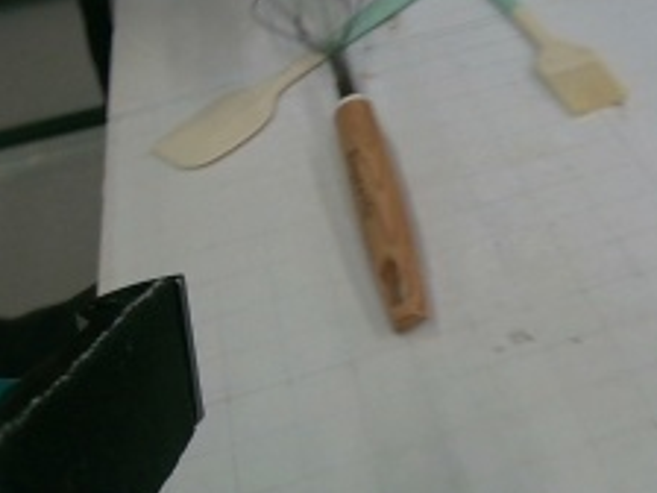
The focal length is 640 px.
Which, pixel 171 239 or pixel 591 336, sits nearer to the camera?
pixel 591 336

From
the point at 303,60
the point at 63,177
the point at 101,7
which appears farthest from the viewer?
the point at 63,177

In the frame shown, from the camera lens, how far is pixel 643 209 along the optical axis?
0.842ft

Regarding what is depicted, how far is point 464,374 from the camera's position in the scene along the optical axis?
0.745 ft

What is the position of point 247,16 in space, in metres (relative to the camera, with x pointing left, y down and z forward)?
(0.049, -0.147, 0.426)

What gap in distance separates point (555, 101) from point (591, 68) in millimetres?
27

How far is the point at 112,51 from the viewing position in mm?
430

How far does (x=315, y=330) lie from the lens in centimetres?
25.5

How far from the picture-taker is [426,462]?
20.9 cm

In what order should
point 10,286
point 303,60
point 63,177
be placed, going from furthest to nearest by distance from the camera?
point 63,177, point 10,286, point 303,60

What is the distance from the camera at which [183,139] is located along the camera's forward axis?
1.152ft

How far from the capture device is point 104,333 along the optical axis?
0.247ft

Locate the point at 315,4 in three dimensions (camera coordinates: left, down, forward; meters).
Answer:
(0.007, -0.155, 0.422)

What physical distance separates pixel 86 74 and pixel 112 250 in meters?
1.425

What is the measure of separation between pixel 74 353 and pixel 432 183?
238 mm

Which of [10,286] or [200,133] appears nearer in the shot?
[200,133]

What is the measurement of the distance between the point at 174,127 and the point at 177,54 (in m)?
0.074

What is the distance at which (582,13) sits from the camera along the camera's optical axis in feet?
1.180

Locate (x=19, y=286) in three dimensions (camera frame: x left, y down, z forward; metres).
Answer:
(0.526, 0.070, 1.196)

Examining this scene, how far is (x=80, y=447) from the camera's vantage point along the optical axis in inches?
2.69

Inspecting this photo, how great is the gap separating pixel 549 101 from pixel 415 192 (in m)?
0.090

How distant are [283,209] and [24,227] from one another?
3.690 feet

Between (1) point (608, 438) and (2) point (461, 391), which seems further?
(2) point (461, 391)
